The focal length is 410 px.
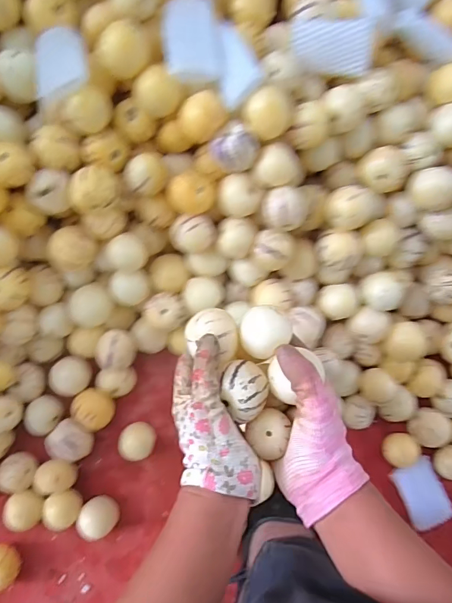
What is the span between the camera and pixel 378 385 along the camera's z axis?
55.5 cm

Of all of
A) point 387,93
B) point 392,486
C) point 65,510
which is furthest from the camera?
point 392,486

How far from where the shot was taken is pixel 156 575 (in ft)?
0.918

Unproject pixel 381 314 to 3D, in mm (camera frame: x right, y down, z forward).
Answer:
(205, 18, 542)

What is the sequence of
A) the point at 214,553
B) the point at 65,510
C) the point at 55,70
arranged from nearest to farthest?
the point at 214,553
the point at 55,70
the point at 65,510

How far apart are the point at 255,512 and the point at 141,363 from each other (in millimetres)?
251

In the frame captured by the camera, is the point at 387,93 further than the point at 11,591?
No

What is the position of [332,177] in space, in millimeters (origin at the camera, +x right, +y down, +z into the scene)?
(136, -159, 529)

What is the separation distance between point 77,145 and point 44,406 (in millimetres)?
334

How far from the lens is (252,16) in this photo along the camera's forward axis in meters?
0.470

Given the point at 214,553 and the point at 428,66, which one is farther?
the point at 428,66

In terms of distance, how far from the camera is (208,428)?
1.072 feet

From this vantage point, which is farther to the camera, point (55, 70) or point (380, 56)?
point (380, 56)

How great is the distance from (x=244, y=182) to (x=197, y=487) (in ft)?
1.081

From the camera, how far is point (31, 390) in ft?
1.806

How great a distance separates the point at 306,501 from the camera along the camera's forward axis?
332 mm

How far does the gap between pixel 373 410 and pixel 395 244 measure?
0.783 feet

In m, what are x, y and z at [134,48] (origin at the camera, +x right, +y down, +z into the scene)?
(-0.095, -0.262, 0.425)

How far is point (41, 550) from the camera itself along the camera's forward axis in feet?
1.815

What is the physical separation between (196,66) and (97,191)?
0.561ft

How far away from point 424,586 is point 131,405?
1.339ft

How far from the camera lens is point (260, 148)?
46.6cm

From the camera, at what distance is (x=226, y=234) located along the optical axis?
502 mm
